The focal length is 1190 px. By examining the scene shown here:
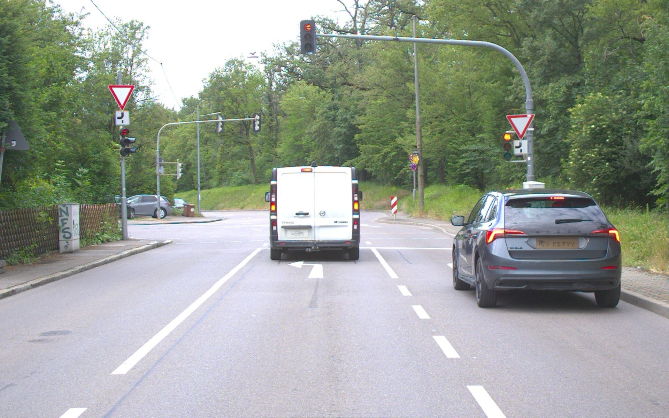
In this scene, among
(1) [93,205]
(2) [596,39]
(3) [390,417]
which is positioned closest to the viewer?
(3) [390,417]

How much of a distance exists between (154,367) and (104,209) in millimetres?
21830

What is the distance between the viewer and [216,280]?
2010 cm

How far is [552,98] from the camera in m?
42.8

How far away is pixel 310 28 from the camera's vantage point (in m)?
35.0

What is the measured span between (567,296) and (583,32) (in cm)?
3105

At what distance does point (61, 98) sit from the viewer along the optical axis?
1041 inches

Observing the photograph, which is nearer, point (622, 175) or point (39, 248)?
point (39, 248)

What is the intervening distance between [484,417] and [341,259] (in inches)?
711

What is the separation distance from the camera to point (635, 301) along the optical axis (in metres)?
14.1

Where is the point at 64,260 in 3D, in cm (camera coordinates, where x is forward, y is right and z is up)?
(2614, -586, -120)

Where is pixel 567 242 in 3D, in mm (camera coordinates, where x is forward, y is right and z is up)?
(13644, 2690, -431)

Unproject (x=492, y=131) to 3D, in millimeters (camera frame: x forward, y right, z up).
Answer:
(61260, 8232, 3753)

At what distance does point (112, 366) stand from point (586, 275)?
580 centimetres

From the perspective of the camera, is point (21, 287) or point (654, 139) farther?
point (654, 139)

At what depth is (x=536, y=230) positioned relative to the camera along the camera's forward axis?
13731 millimetres

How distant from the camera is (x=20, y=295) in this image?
17.5 meters

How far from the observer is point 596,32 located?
43222 mm

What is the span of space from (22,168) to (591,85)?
23868 millimetres

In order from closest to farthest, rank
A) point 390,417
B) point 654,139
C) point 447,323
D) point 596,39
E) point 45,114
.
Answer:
point 390,417 < point 447,323 < point 45,114 < point 654,139 < point 596,39

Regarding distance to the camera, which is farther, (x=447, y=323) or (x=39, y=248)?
(x=39, y=248)

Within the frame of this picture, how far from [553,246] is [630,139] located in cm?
2559

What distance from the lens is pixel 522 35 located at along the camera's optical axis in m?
51.6
